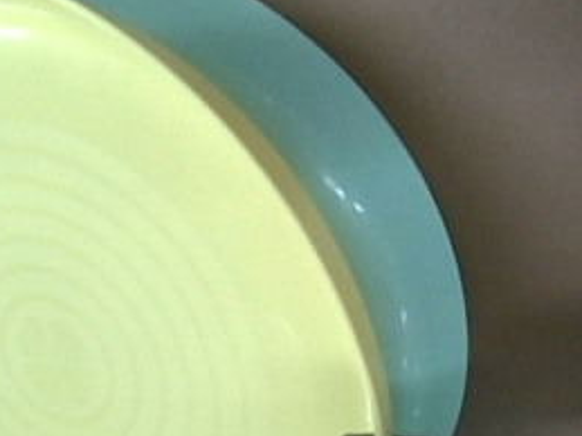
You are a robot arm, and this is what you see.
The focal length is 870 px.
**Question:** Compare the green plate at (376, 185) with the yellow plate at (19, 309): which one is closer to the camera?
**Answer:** The green plate is closer to the camera.

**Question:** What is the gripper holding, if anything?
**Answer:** Nothing that can be seen

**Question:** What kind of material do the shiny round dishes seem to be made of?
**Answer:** Glazed ceramic or glossy plastic

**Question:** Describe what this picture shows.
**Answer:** A pale yellow plate with faint concentric rings sits on top of a larger teal plate, against a plain brownish surface.

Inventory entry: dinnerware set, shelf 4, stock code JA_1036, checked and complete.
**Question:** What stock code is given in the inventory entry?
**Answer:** JA_1036

